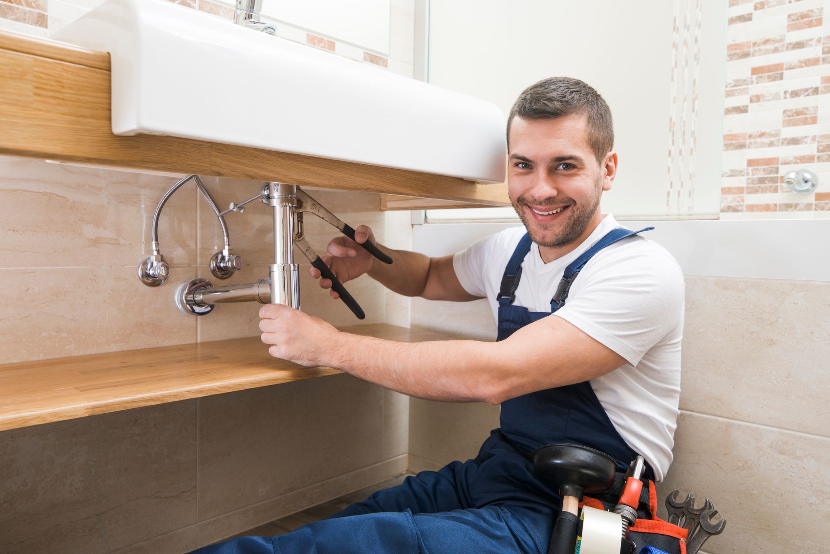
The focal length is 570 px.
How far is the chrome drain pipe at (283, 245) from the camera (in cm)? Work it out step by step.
Opposite edges: (279, 182), (285, 305)
Physical size ≈ 21.6 cm
Size in pixels = √((285 − 279)² + (305 − 182)²) = 123 px
Depth = focal length × physical size ÷ size in pixels = 570 × 21.6 ÷ 123 = 100.1 cm
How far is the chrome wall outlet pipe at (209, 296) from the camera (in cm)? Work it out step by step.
Opposite edges: (175, 296), (270, 296)
Physical size ≈ 19.1 cm
Size in pixels = 270 − 175 = 95 px
Depth = focal length × physical size ÷ size in pixels = 570 × 19.1 ÷ 95 = 114.6 cm
